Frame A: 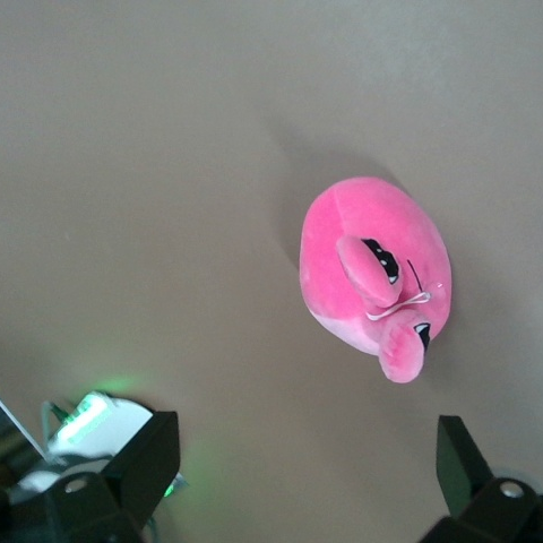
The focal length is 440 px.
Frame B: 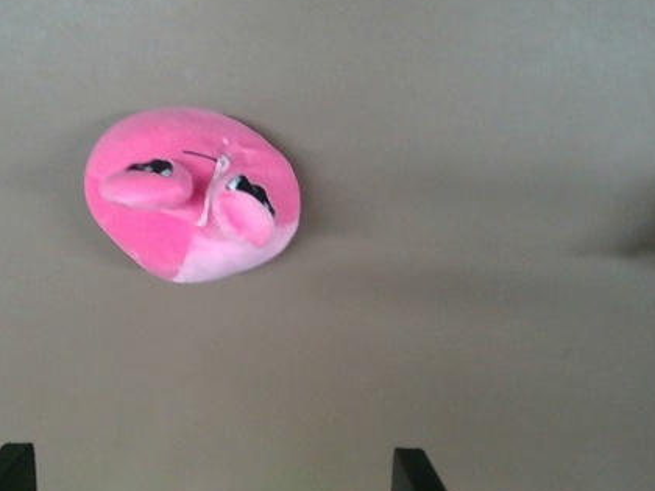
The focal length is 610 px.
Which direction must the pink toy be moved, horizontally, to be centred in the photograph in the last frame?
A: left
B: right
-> B
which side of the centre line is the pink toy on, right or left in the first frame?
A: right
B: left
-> A
